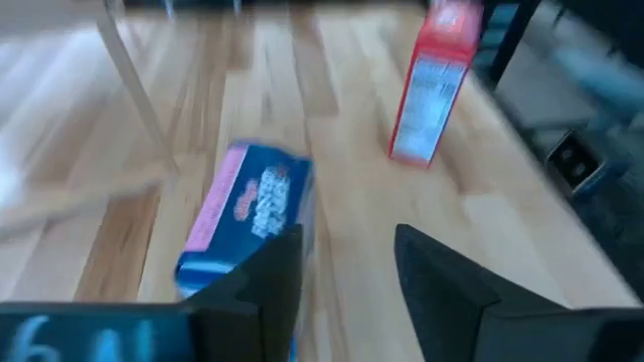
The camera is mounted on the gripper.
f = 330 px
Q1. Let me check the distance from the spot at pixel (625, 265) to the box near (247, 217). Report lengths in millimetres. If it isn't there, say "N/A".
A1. 296 millimeters

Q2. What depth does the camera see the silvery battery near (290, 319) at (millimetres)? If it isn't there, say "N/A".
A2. N/A

